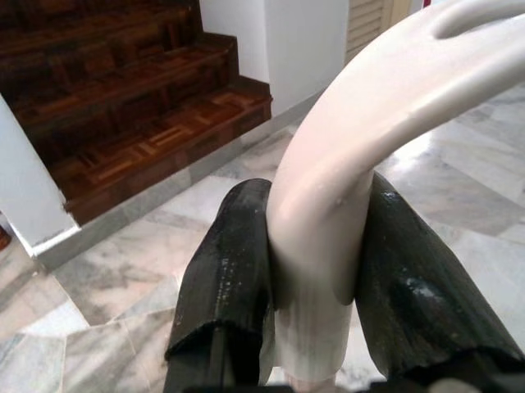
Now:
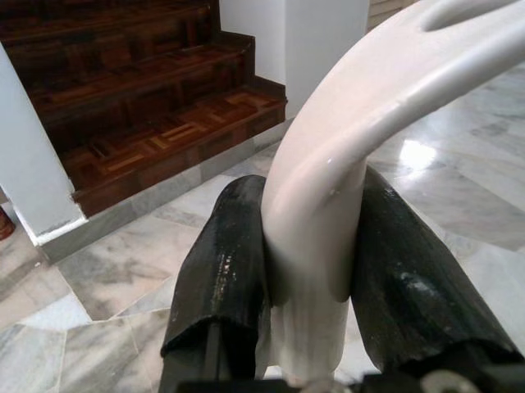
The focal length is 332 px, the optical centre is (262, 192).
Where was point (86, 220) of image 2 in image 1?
[79, 229]
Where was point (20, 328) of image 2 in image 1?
[21, 337]
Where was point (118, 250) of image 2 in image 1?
[112, 256]
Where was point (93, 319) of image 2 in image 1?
[90, 324]
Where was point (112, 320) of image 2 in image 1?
[110, 324]
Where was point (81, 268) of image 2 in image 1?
[77, 276]
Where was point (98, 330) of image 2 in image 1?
[97, 334]
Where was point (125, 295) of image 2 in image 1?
[121, 300]
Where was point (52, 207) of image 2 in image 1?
[44, 218]
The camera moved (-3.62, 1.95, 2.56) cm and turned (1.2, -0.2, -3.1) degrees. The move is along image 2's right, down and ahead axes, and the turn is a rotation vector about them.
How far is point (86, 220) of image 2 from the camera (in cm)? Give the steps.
Match in image 1: (79, 229)
Lens distortion: small
Without the rotation = (79, 229) rotated by (-1.2, 0.2, 3.1) degrees = (78, 226)
Parallax in x = 78 - 86 = -8 px, too small to triangulate
Depth ~ 98.4 cm
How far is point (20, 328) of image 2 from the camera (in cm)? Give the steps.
Match in image 1: (21, 337)
Lens distortion: small
Without the rotation = (21, 337) rotated by (-1.2, 0.2, 3.1) degrees = (13, 332)
Parallax in x = 13 - 20 = -7 px, too small to triangulate
Depth ~ 82.1 cm
